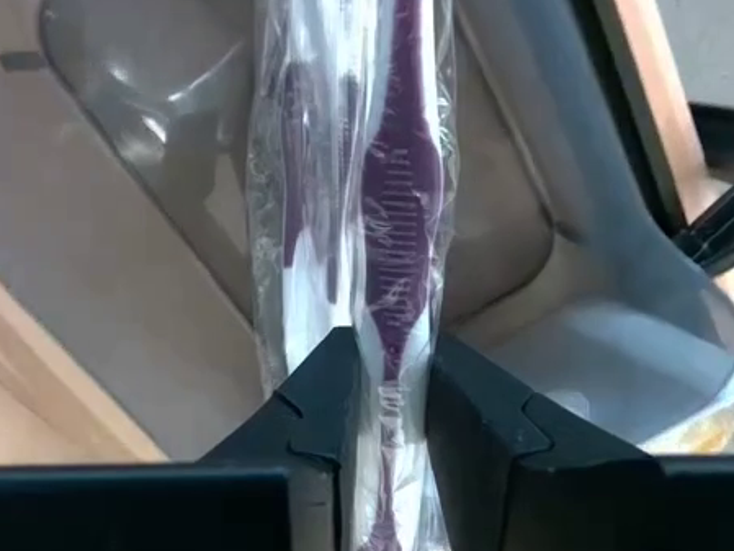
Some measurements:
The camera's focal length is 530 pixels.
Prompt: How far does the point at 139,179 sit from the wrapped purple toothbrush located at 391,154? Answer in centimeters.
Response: Just about 12.7 cm.

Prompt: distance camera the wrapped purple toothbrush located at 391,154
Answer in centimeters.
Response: About 8.5 cm.

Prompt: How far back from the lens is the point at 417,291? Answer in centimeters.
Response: Its depth is about 8.8 cm.

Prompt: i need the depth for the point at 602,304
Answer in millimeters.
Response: Roughly 198 mm.

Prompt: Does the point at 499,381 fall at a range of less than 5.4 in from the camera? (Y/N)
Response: Y

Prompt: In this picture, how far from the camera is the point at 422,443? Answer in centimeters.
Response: Around 9.8 cm.

